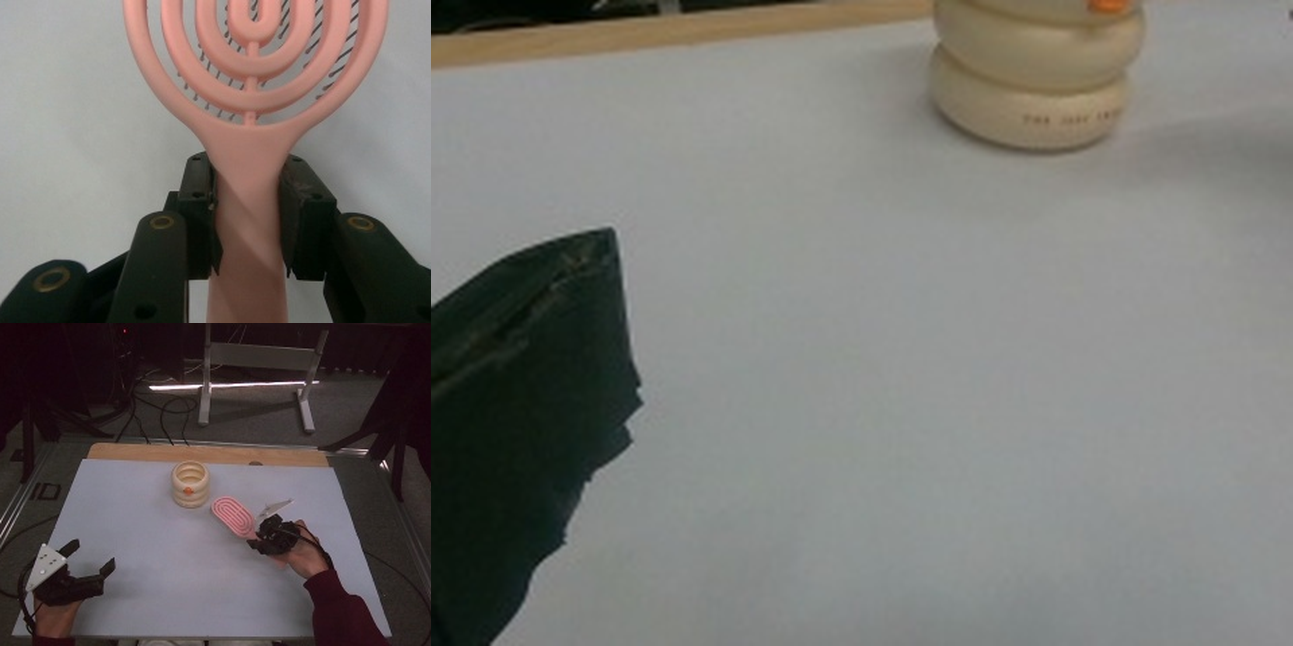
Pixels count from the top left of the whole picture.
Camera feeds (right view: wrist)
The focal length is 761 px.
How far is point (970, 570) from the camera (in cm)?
19.5
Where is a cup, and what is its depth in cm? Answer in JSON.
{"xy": [1050, 22], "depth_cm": 32.7}
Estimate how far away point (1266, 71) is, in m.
0.47
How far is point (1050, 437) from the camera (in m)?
0.23
